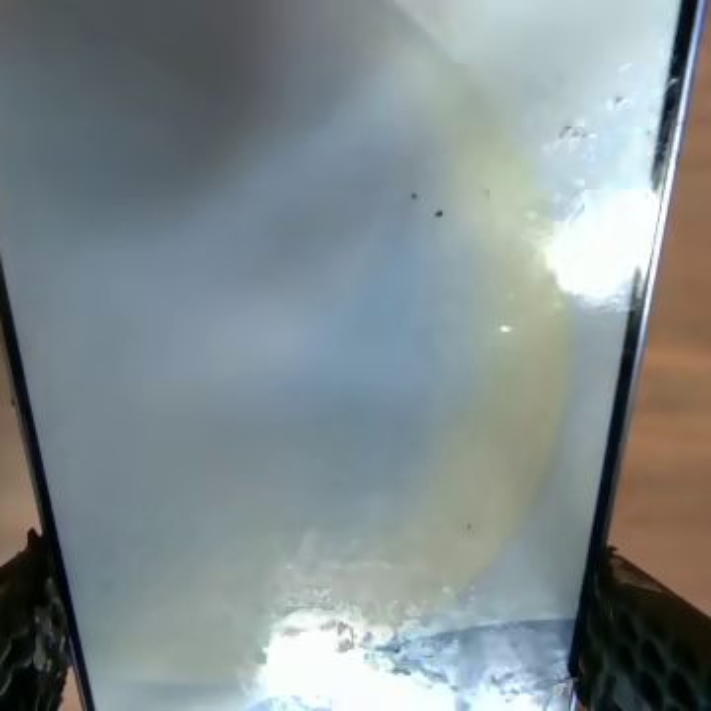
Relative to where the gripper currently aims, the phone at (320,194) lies 0 mm left and 57 mm up.
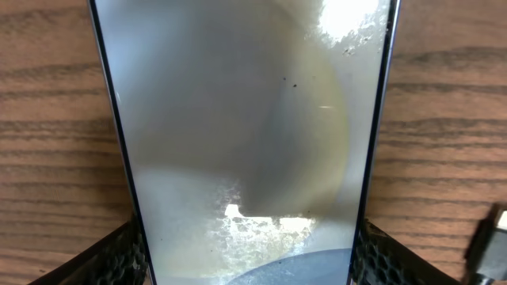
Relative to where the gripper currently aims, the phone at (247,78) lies 1 mm left and 57 mm up.
